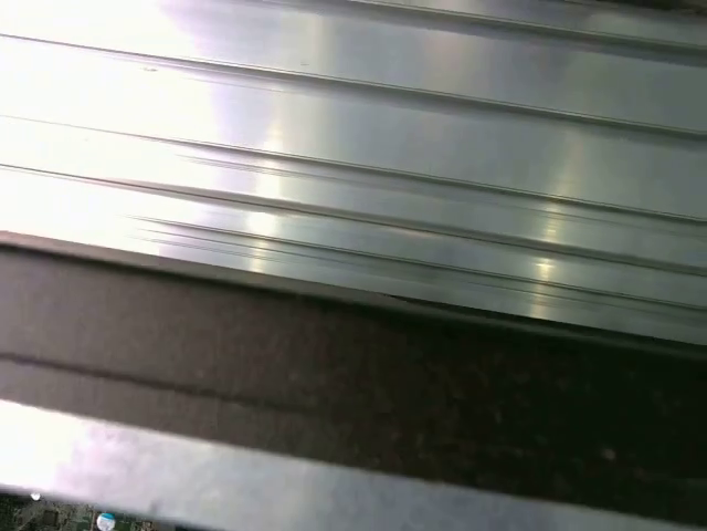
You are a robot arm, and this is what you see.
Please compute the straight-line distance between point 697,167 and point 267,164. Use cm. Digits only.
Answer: 19.8
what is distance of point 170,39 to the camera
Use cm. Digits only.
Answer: 21.0
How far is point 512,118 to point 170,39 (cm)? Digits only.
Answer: 16.8
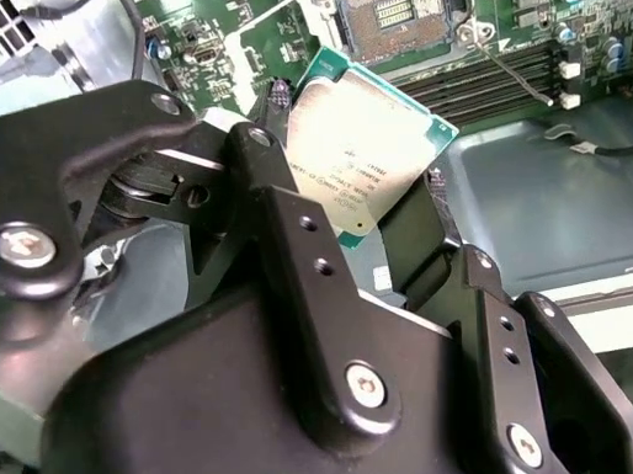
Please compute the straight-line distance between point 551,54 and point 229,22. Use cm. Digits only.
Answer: 18.4
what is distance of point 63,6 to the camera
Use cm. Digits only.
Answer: 28.5
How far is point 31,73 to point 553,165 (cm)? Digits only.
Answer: 27.7
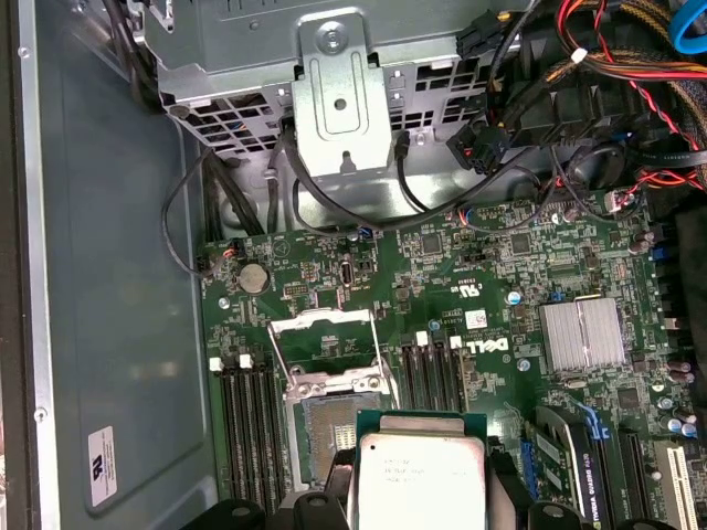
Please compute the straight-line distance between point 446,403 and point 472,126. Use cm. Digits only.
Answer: 18.0
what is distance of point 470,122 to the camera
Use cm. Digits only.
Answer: 27.9
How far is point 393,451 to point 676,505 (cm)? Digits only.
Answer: 23.2
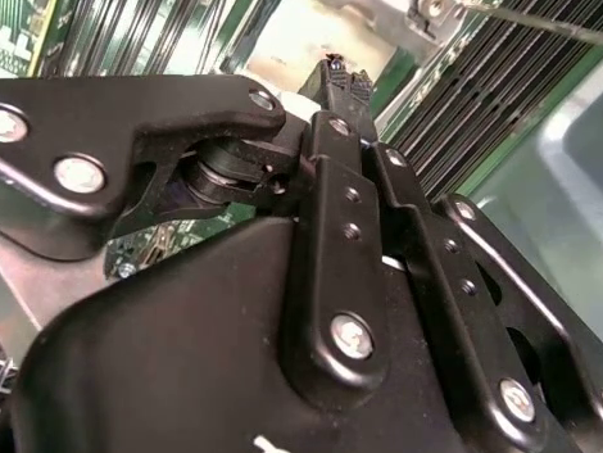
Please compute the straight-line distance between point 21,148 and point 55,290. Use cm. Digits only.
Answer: 2.1
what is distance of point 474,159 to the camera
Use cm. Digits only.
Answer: 20.5
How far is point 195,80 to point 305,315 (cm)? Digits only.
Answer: 6.3
